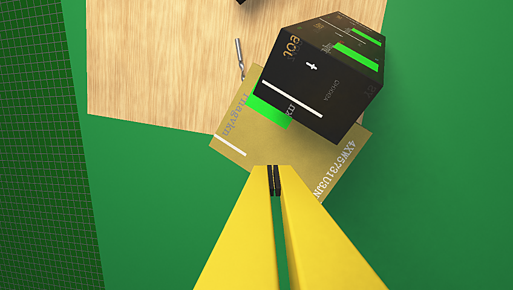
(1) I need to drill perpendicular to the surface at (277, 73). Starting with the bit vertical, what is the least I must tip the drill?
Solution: 21 degrees
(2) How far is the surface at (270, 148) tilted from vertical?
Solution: 90 degrees
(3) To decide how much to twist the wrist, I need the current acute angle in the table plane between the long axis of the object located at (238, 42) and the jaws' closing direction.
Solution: 81 degrees
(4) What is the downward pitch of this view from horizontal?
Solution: 73 degrees
